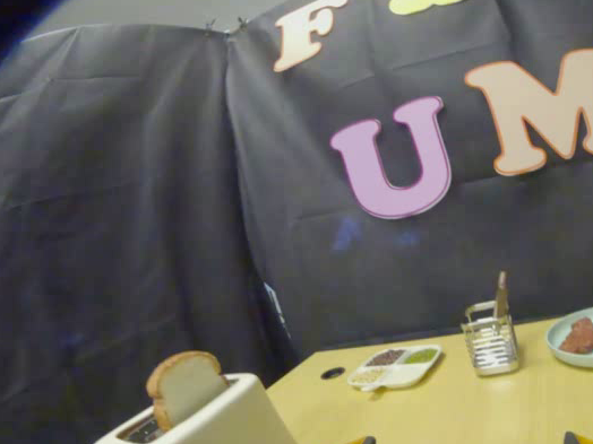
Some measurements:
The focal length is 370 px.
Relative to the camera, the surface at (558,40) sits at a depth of 68 cm.
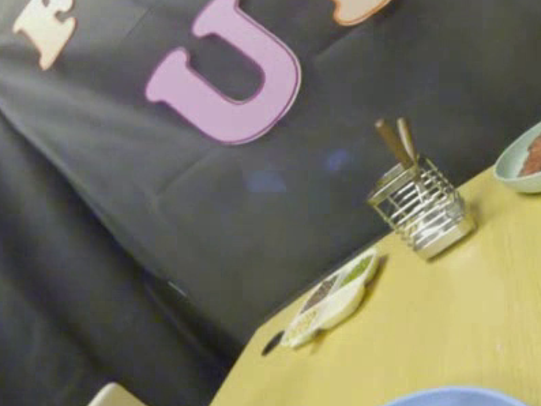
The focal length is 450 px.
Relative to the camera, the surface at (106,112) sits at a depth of 105 cm.
